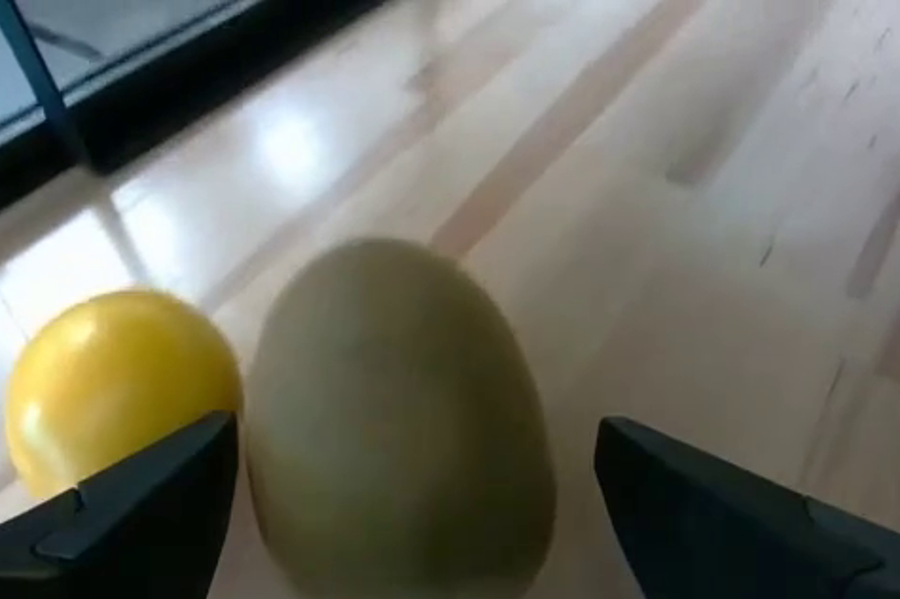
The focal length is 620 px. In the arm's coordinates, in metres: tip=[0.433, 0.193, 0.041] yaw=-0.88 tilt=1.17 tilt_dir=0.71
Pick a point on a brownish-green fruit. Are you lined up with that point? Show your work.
Brownish-green fruit: at (400, 446)
Going straight down, the gripper lands at: (423, 454)
Gap right in the picture ≈ -0.004 m
Gap up in the picture ≈ -0.015 m
Picture right, in the arm's axes = (cos(yaw), sin(yaw)) = (cos(-0.88), sin(-0.88)) = (0.637, -0.771)
Picture up, in the arm's axes = (-sin(yaw), cos(yaw)) = (0.771, 0.637)
Move = gap right × picture right + gap up × picture up = -0.004 × (0.637, -0.771) + (-0.015) × (0.771, 0.637) = (-0.014, -0.006) m
New position = tip + move = (0.433, 0.193) + (-0.014, -0.006) = (0.419, 0.187) m
Length of the move = √((-0.014)² + (-0.006)²) = 0.015 m
Lined up (within 0.02 m)? 0.015 < 0.02, so yes
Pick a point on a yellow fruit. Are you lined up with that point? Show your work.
Yellow fruit: at (116, 387)
Going straight down, the gripper lands at: (423, 454)
Gap right in the picture ≈ -0.051 m
Gap up in the picture ≈ 0.004 m
Picture right, in the arm's axes = (cos(yaw), sin(yaw)) = (cos(-0.88), sin(-0.88)) = (0.637, -0.771)
Picture up, in the arm's axes = (-sin(yaw), cos(yaw)) = (0.771, 0.637)
Move = gap right × picture right + gap up × picture up = -0.051 × (0.637, -0.771) + 0.004 × (0.771, 0.637) = (-0.029, 0.042) m
New position = tip + move = (0.433, 0.193) + (-0.029, 0.042) = (0.404, 0.235) m
Length of the move = √((-0.029)² + 0.042²) = 0.051 m
Lined up (within 0.02 m)? 0.051 ≥ 0.02, so no
